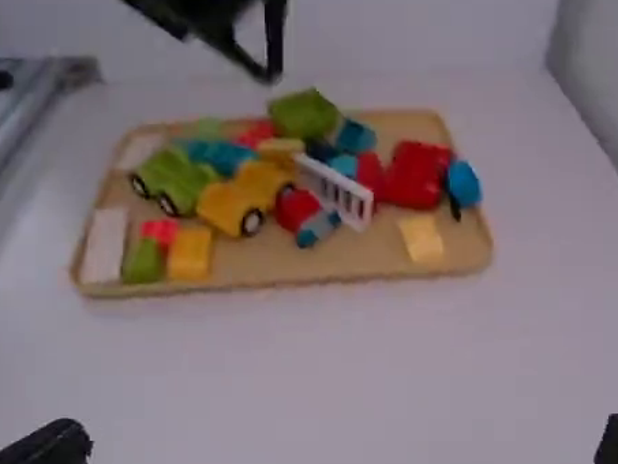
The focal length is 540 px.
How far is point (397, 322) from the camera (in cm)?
43.7
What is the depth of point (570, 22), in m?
0.716
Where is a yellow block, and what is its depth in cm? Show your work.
Location: (191, 247)
Edges: (169, 253), (210, 253)
Size in the image = 210 − 169 = 41 px
True size ≈ 3.5 cm
Depth = focal length × true size ÷ size in the image = 540 × 3.5 ÷ 41 = 46.1 cm
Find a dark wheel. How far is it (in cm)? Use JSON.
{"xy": [251, 223], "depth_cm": 50.4}
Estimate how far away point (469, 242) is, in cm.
50.0
